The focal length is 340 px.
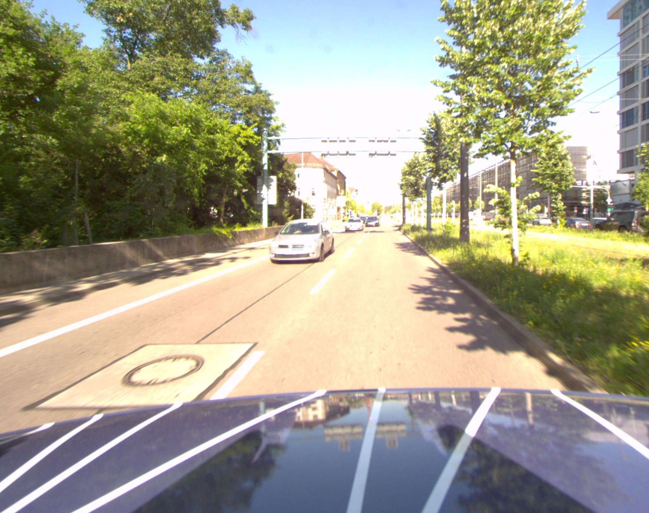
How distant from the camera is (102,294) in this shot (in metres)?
8.89

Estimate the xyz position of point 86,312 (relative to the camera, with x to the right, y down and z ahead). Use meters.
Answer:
(-4.34, 0.99, 7.39)

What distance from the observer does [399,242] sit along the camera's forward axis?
1963 cm

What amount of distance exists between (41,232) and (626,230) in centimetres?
2908

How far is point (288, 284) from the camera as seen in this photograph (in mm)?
8815

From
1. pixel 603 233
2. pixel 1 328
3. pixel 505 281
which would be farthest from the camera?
pixel 603 233

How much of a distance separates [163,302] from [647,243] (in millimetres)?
19164

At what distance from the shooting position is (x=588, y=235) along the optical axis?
19559mm

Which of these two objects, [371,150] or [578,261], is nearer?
[578,261]

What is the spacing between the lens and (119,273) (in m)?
10.8

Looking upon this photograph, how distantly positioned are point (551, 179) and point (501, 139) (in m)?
24.1

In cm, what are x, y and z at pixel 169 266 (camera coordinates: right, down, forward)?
(-492, 25, 1234)

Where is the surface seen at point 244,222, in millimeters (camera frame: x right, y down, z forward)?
(-5228, -2456, 24485)

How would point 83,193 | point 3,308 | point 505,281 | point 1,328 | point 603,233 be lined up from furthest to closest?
point 603,233 > point 83,193 > point 3,308 > point 1,328 > point 505,281

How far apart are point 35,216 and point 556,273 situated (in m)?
14.3

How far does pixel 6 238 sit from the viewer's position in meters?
8.77

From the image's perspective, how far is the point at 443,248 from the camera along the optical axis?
1249 cm

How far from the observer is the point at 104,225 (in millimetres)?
14694

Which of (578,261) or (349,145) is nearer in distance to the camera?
(578,261)

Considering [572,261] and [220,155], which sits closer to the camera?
[572,261]

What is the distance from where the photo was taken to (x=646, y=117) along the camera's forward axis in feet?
129

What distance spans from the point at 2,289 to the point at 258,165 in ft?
64.8

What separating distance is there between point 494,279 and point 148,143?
49.9 feet
